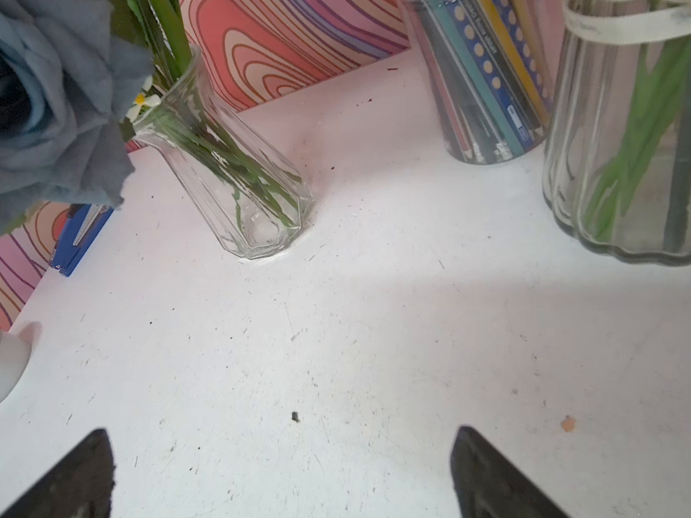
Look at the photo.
- Depth comparison between the spot at (634, 136) and the spot at (217, 367): which is farther?
(1) the spot at (217, 367)
(2) the spot at (634, 136)
- (1)
- Depth comparison between the spot at (573, 313) and the spot at (1, 349): which is farther?
(1) the spot at (573, 313)
(2) the spot at (1, 349)
- (2)
- Depth comparison between the spot at (87, 20) and the spot at (582, 487): which is farther?
(1) the spot at (582, 487)
(2) the spot at (87, 20)
- (1)
- Work out how far the spot at (87, 20) is from the spot at (582, 487).
(1) 809mm
(2) 1376mm
(3) 476mm
(4) 280mm
- (4)
